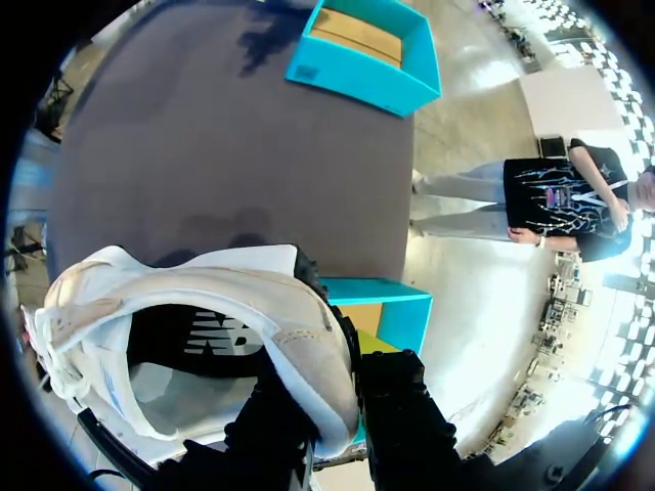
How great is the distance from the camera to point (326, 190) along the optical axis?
40.5 cm

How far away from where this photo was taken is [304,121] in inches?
14.44

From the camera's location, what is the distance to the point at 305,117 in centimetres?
36.6

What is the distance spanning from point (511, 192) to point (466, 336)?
6.574ft

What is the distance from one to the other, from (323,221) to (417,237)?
1207 millimetres

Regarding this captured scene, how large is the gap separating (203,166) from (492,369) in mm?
4544

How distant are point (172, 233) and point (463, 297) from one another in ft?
7.46

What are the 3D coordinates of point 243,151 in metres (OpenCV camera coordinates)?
(-0.179, -0.180, 0.330)

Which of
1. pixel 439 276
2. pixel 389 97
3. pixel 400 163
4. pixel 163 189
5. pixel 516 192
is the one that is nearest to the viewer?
pixel 163 189

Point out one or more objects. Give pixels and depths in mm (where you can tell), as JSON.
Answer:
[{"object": "shoe", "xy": [195, 308]}, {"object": "shoebox", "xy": [394, 308], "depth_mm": 443}]

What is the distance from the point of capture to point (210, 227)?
0.33m

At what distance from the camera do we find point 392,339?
1.425 feet

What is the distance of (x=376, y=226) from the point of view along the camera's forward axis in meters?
0.46

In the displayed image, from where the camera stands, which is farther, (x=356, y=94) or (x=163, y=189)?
(x=356, y=94)

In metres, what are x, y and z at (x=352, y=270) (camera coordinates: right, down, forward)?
(0.022, 0.039, 0.446)

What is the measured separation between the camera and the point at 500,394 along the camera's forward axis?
3.62 metres

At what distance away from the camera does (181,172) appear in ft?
0.94

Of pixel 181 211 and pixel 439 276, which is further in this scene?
pixel 439 276
